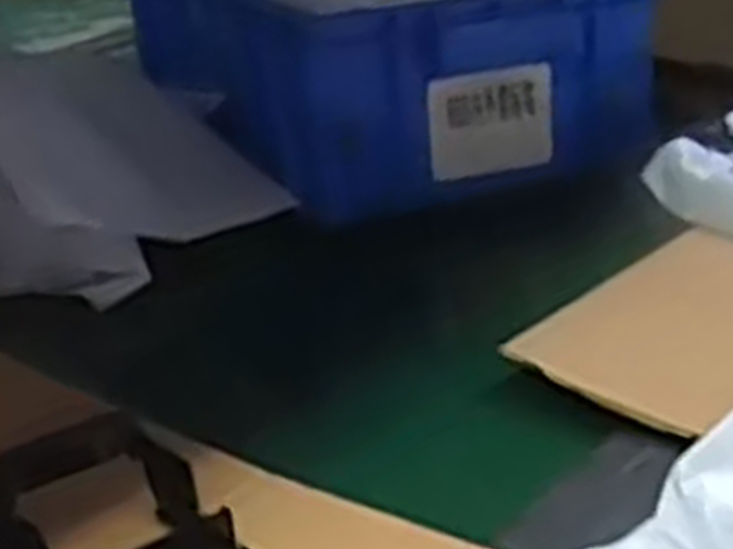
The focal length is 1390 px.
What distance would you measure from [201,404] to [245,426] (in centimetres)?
8.1

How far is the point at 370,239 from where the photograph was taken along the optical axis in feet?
3.249

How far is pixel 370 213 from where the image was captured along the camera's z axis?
98.2cm

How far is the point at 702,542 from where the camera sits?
1.862ft

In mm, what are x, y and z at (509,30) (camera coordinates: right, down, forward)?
(101, -171, 985)

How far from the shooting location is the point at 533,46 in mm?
1005

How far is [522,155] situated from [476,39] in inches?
4.03

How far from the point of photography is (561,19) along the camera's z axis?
999 millimetres

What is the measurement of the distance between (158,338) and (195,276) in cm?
5.1

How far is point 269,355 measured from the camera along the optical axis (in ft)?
3.323

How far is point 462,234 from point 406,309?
67mm

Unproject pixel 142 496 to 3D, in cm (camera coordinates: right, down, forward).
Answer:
(-10.1, 10.2, 64.9)

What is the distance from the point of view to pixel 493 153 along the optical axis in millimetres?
1021

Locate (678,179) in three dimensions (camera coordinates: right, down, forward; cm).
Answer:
(20.8, -6.4, 91.9)

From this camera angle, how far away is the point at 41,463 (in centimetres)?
63.5

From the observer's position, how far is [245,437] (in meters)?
0.910

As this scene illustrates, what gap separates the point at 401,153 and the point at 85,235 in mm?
221

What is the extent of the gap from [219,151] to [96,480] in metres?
0.419
